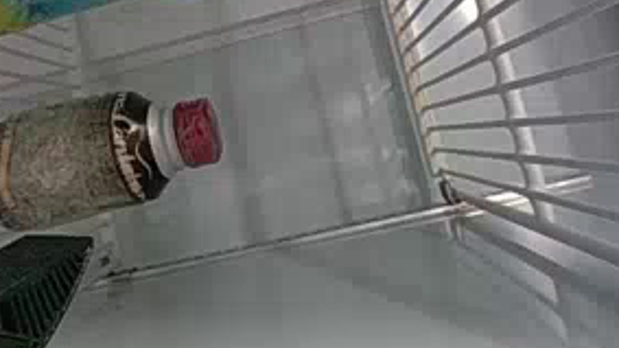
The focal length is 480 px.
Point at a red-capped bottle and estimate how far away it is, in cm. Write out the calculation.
Position in the image: (84, 158)
Edge pixels: (83, 99), (110, 209)
Apparent size = √((110 − 83)² + (209 − 99)²) = 113 px
True size ≈ 6.2 cm
Distance = focal length × true size ÷ apparent size = 480 × 6.2 ÷ 113 = 26.3 cm
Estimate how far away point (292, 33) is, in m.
0.421
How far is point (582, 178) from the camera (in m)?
0.365
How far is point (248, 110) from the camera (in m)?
0.419
